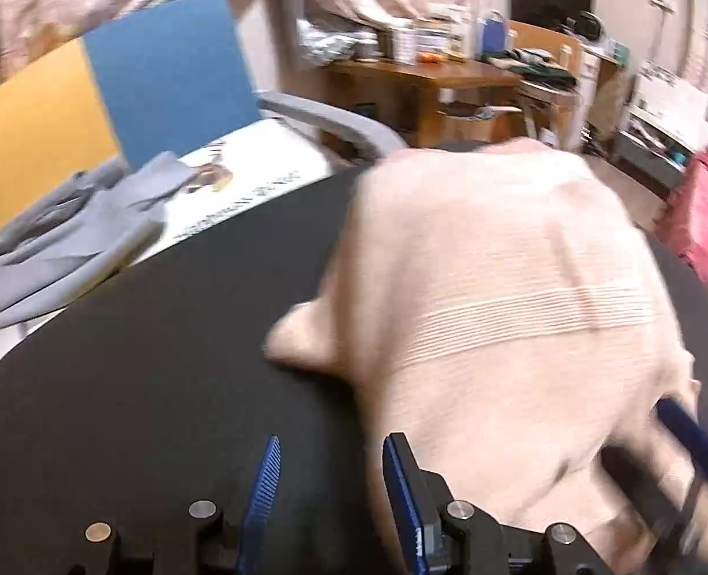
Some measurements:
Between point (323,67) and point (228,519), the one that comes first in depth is point (228,519).
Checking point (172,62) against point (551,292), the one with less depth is point (551,292).
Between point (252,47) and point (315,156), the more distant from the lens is point (252,47).
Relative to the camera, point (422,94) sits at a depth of 0.95 m.
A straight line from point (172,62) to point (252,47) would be 0.41 m long.
